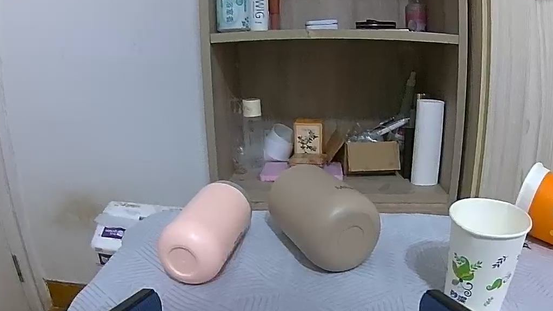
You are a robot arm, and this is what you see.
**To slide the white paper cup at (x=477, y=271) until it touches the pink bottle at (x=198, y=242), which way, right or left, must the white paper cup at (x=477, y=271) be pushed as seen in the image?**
left

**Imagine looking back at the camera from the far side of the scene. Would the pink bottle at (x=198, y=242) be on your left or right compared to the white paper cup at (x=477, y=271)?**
right

